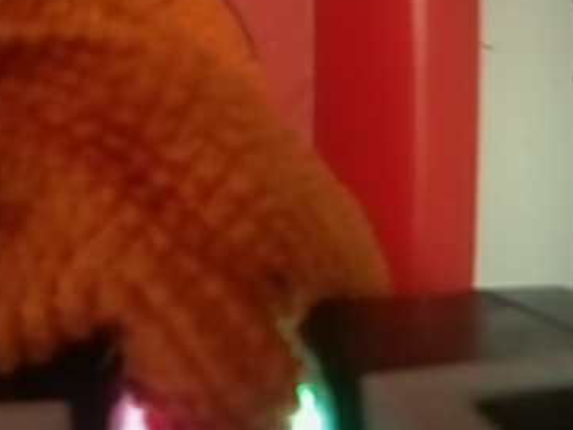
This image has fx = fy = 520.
sensor-to-spot at (534, 2) distance (inches)	4
distance the spot at (542, 203) to the spot at (382, 113) (inches)	2
the spot at (468, 81) camera depth (inches)	3
larger camera distance the spot at (548, 33) or the spot at (411, 29)	spot at (548, 33)
depth reading for the spot at (496, 171) (inches)	4
